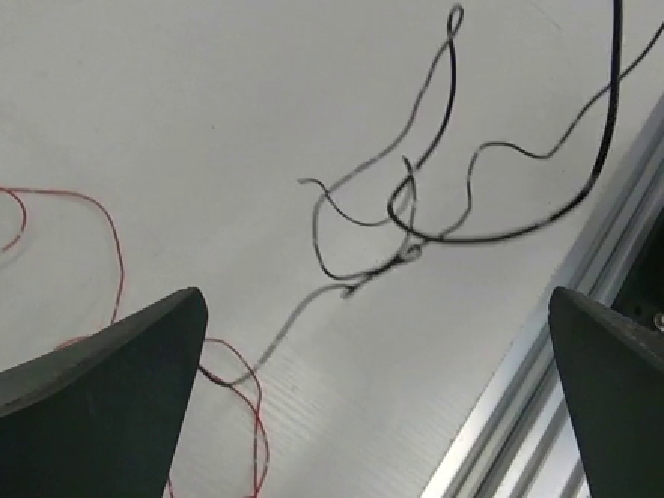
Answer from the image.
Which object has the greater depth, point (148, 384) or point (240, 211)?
Of point (148, 384) and point (240, 211), the one farther from the camera is point (240, 211).

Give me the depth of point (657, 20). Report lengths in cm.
Point (657, 20) sits 53.7 centimetres from the camera.

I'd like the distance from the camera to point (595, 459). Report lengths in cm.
The camera is separated from point (595, 459) by 11.8 centimetres.

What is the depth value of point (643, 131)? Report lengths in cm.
The picture puts point (643, 131) at a depth of 48.9 centimetres.

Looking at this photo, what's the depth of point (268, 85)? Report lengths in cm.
Along the camera's viewing axis, point (268, 85) is 44.0 centimetres out.

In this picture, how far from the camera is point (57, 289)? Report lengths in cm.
From where the picture was taken, point (57, 289) is about 37.3 centimetres away.

